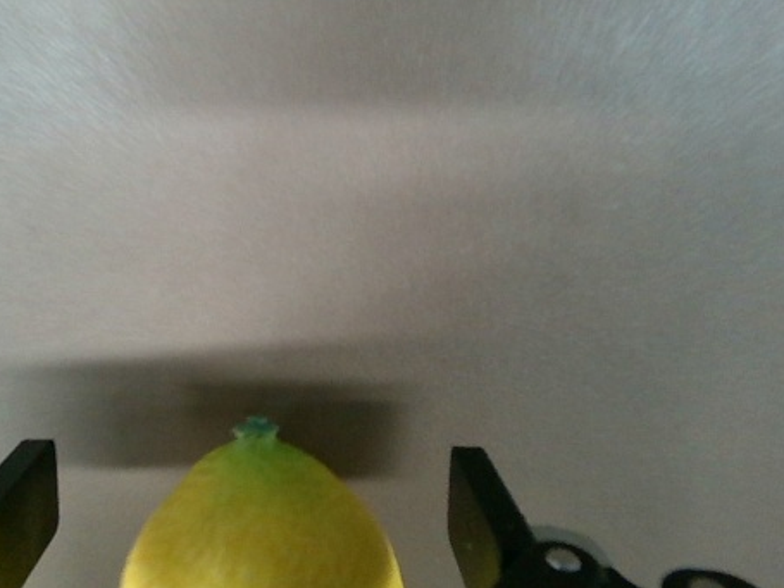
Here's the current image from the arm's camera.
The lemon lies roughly 3.9 centimetres from the fingertips.
